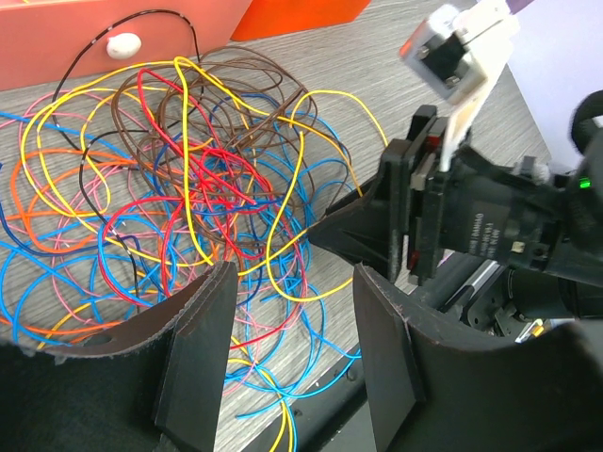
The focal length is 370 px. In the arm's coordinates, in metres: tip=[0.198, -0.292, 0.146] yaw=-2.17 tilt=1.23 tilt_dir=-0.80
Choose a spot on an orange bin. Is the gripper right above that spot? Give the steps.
Orange bin: pixel (268, 18)
Where the gripper would land: (203, 302)
Error right in the image ≈ 0.026 m
Error up in the image ≈ 0.230 m
Image right, in the arm's axes = (cos(yaw), sin(yaw)) = (cos(-2.17), sin(-2.17)) = (-0.564, -0.826)
Image up, in the arm's axes = (-sin(yaw), cos(yaw)) = (0.826, -0.564)
Move = error right × image right + error up × image up = 0.026 × (-0.564, -0.826) + 0.230 × (0.826, -0.564) = (0.175, -0.151) m
Goal = tip + move = (0.198, -0.292) + (0.175, -0.151) = (0.373, -0.443) m
Distance to move = √(0.175² + (-0.151)²) = 0.231 m
Lined up (within 0.02 m)? 0.231 ≥ 0.02, so no
